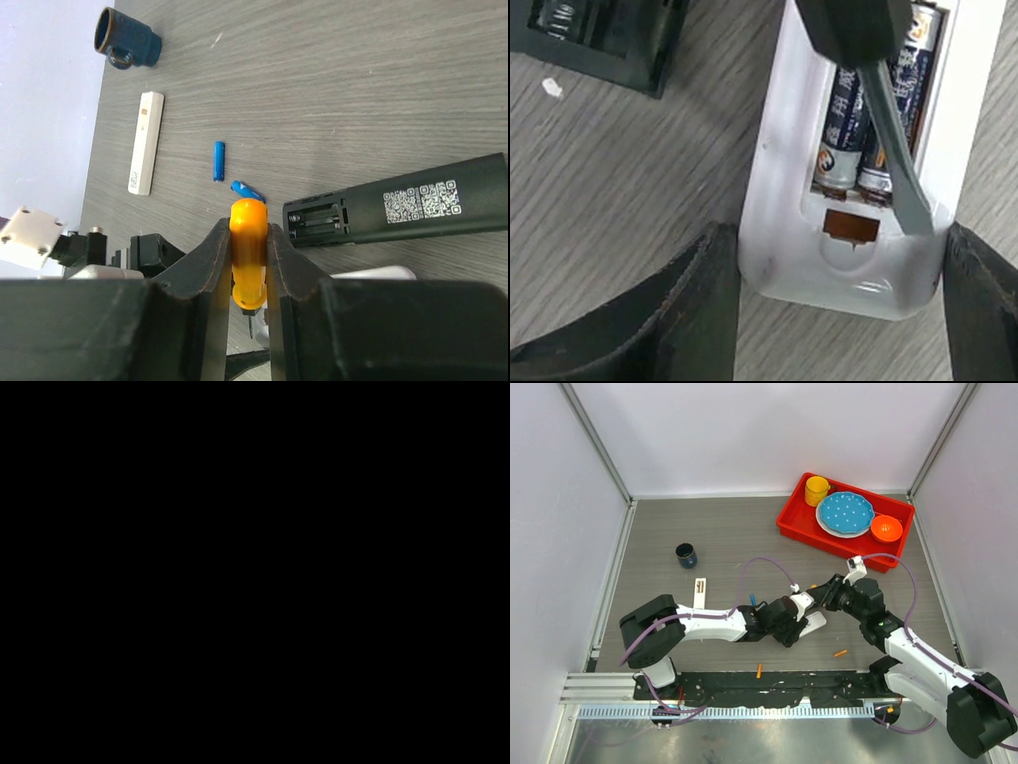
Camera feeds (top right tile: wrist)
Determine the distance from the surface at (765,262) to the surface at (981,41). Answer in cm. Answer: Best guess: 7.0 centimeters.
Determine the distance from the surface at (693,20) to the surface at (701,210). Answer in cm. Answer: Best guess: 4.7 centimeters.
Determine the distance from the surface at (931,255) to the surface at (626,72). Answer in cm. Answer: Best guess: 8.2 centimeters.
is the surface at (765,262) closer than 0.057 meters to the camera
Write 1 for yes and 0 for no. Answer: 0
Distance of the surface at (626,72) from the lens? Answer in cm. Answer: Looks like 14.2 centimeters.
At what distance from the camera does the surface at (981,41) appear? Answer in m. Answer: 0.126 meters.
